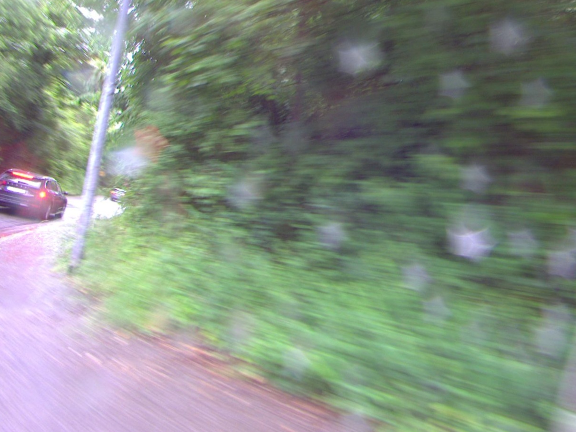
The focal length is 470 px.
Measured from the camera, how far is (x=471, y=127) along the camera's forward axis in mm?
3461

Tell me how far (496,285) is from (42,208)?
16178 millimetres

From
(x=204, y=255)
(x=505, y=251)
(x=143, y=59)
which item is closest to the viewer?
(x=505, y=251)

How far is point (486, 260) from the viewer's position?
338 cm

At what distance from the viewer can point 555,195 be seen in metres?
3.39

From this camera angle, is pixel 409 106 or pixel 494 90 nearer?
pixel 494 90

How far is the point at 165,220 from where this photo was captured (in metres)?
7.09

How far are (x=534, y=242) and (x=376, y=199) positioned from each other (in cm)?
132

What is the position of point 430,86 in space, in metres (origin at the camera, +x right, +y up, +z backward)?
(1.13, 0.98, -3.55)

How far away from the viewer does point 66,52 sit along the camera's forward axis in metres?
27.5

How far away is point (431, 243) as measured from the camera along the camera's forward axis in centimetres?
388

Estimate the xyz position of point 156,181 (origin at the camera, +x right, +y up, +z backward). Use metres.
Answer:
(-1.77, 0.46, -6.71)

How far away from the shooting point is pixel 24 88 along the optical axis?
83.1ft

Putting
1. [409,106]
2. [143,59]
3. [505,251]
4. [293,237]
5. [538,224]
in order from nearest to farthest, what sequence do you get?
[505,251]
[538,224]
[409,106]
[293,237]
[143,59]

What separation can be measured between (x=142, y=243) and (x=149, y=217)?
39 cm

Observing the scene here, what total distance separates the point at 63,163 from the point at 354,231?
141ft

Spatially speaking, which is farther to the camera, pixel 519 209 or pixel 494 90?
pixel 494 90

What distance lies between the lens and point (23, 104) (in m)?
29.3

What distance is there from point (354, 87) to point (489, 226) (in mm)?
3214

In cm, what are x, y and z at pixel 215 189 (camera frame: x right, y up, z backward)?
(-89, 32, -605)

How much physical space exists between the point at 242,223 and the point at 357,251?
1.99 metres

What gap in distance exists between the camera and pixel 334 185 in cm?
457

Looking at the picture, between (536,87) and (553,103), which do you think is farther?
(536,87)
